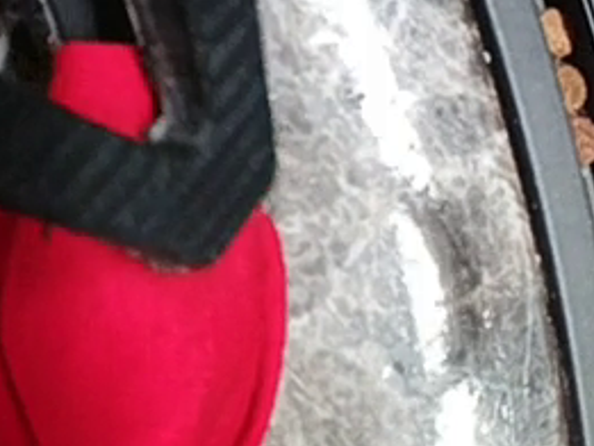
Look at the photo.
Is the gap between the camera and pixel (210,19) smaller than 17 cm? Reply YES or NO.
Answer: YES.
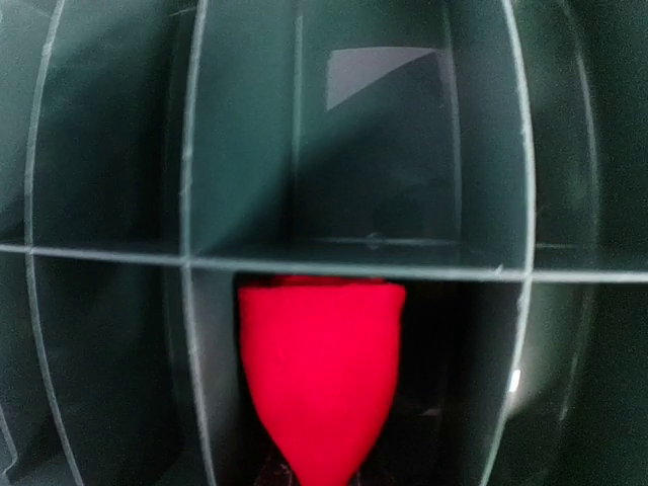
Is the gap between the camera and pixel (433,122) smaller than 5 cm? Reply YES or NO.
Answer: NO.
